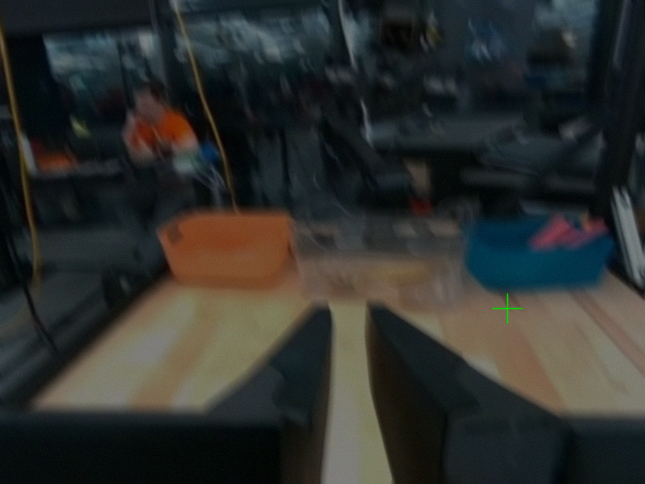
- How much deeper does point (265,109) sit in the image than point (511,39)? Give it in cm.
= 70.7
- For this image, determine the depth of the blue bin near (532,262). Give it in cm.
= 61.3
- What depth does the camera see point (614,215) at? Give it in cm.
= 69.4
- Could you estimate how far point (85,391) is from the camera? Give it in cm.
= 44.6
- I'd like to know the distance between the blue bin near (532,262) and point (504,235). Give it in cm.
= 11.7
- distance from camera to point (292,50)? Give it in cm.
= 342.0
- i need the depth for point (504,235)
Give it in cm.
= 72.3
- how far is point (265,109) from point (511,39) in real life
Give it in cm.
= 183.4
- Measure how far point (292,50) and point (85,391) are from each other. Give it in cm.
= 340.8
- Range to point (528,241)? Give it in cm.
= 72.3
